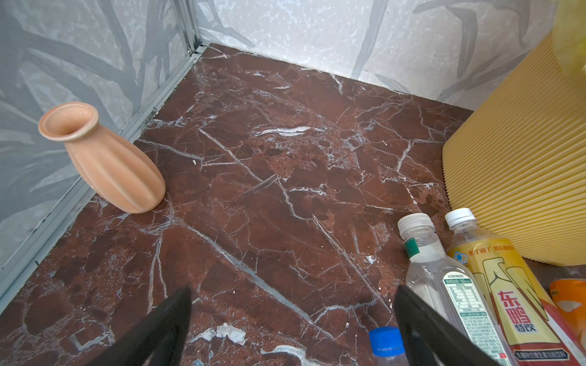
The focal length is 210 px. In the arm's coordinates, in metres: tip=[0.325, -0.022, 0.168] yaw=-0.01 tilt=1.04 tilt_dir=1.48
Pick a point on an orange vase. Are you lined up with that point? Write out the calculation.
Orange vase: at (117, 169)
Going straight down, the gripper lands at: (271, 314)
Offset right in the picture ≈ -0.156 m
Offset up in the picture ≈ 0.108 m
Picture right, in the arm's axes = (cos(yaw), sin(yaw)) = (cos(-0.01), sin(-0.01)) = (1.000, -0.010)
Picture up, in the arm's axes = (-sin(yaw), cos(yaw)) = (0.010, 1.000)
Move = offset right × picture right + offset up × picture up = -0.156 × (1.000, -0.010) + 0.108 × (0.010, 1.000) = (-0.155, 0.110) m
Target = tip + move = (0.325, -0.022) + (-0.155, 0.110) = (0.170, 0.088) m
Distance to move = √((-0.155)² + 0.110²) = 0.190 m
Lined up (within 0.02 m)? 0.190 ≥ 0.02, so no
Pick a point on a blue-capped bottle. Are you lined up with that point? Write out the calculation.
Blue-capped bottle: at (385, 338)
Going straight down, the gripper lands at: (271, 314)
Offset right in the picture ≈ 0.105 m
Offset up in the picture ≈ -0.021 m
Picture right, in the arm's axes = (cos(yaw), sin(yaw)) = (cos(-0.01), sin(-0.01)) = (1.000, -0.010)
Picture up, in the arm's axes = (-sin(yaw), cos(yaw)) = (0.010, 1.000)
Move = offset right × picture right + offset up × picture up = 0.105 × (1.000, -0.010) + (-0.021) × (0.010, 1.000) = (0.105, -0.022) m
Target = tip + move = (0.325, -0.022) + (0.105, -0.022) = (0.430, -0.044) m
Distance to move = √(0.105² + (-0.022)²) = 0.107 m
Lined up (within 0.02 m)? 0.107 ≥ 0.02, so no
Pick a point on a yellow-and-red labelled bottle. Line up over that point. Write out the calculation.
Yellow-and-red labelled bottle: at (501, 266)
Going straight down, the gripper lands at: (271, 314)
Offset right in the picture ≈ 0.243 m
Offset up in the picture ≈ 0.038 m
Picture right, in the arm's axes = (cos(yaw), sin(yaw)) = (cos(-0.01), sin(-0.01)) = (1.000, -0.010)
Picture up, in the arm's axes = (-sin(yaw), cos(yaw)) = (0.010, 1.000)
Move = offset right × picture right + offset up × picture up = 0.243 × (1.000, -0.010) + 0.038 × (0.010, 1.000) = (0.243, 0.036) m
Target = tip + move = (0.325, -0.022) + (0.243, 0.036) = (0.568, 0.014) m
Distance to move = √(0.243² + 0.036²) = 0.246 m
Lined up already (within 0.02 m)? 0.246 ≥ 0.02, so no
